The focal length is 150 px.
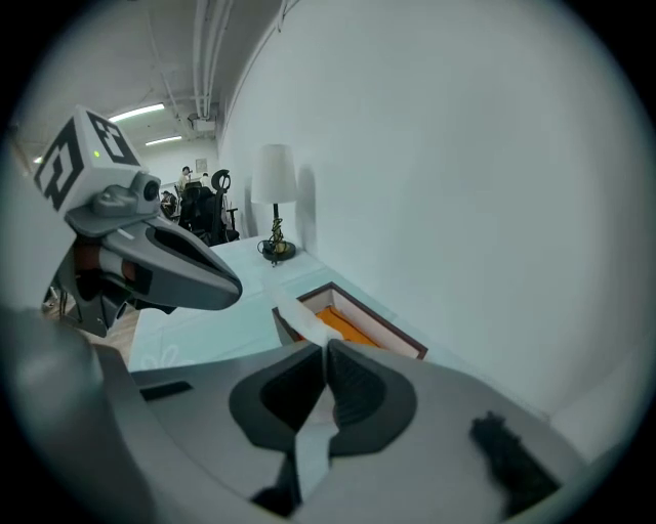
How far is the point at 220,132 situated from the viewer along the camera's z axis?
7.838ft

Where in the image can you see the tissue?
[297, 317]

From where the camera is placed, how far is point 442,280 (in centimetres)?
24.9

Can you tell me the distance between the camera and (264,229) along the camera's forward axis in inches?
39.96

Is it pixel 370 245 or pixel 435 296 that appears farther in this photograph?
pixel 370 245

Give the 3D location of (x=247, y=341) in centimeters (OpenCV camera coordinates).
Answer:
(-15.9, 15.6, 26.3)

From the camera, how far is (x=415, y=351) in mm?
174

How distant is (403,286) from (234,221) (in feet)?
6.54

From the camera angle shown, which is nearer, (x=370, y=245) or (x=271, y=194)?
(x=370, y=245)

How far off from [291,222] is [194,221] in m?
1.69

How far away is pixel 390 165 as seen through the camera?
26.9cm

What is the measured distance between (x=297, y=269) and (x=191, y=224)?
1.88 metres

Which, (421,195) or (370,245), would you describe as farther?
(370,245)

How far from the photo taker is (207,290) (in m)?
0.09

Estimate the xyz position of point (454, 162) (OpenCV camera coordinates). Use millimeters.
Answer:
(199, -158, 180)

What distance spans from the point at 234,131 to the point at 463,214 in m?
2.25

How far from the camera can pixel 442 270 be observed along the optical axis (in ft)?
0.81

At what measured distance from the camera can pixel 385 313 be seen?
1.155ft
